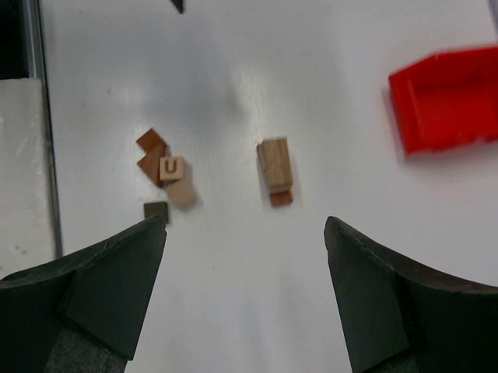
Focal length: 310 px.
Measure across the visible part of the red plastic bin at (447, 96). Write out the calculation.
True size ≈ 12.4 cm
Edge pixels: (441, 52), (454, 147)
Size in pixels = sqrt((454 - 441)^2 + (147 - 52)^2) = 96 px
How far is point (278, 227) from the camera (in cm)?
42.5
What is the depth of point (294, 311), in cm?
41.1
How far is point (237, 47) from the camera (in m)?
0.457
